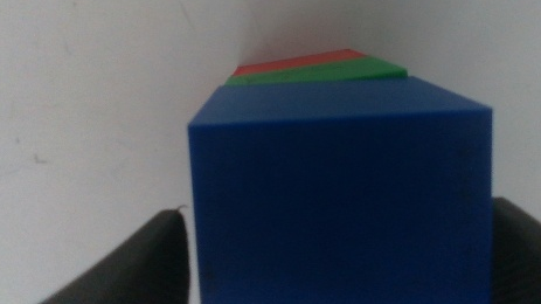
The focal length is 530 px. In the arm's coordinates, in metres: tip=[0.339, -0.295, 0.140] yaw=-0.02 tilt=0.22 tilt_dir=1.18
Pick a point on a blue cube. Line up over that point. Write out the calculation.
Blue cube: pixel (341, 201)
Spot straight below the gripper: (340, 236)
Offset right in the image ≈ -0.002 m
Offset up in the image ≈ 0.019 m
Image right, in the arm's axes = (cos(yaw), sin(yaw)) = (cos(-0.02), sin(-0.02)) = (1.000, -0.020)
Image up, in the arm's axes = (-sin(yaw), cos(yaw)) = (0.020, 1.000)
Move = offset right × image right + offset up × image up = -0.002 × (1.000, -0.020) + 0.019 × (0.020, 1.000) = (-0.002, 0.019) m
Goal = tip + move = (0.339, -0.295) + (-0.002, 0.019) = (0.337, -0.276) m
Distance to move = √((-0.002)² + 0.019²) = 0.019 m
Lined up already (within 0.02 m)? 0.019 < 0.02, so yes
